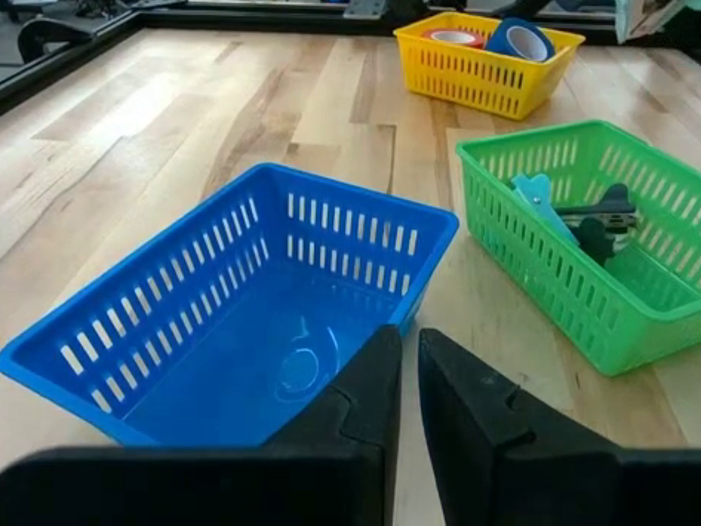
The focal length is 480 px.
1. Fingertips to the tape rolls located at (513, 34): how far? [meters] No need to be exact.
The gap is 0.43 m.
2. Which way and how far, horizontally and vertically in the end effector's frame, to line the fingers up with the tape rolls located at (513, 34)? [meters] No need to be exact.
Aligning the claw with the tape rolls located at (513, 34) in the tool frame takes 0.13 m right and 0.11 m up.
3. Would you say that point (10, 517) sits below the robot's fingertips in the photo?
Yes.
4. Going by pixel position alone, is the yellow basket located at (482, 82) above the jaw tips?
Yes.
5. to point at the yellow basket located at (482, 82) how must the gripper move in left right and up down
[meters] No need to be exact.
0.10 m right and 0.06 m up should do it.
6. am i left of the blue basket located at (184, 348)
No
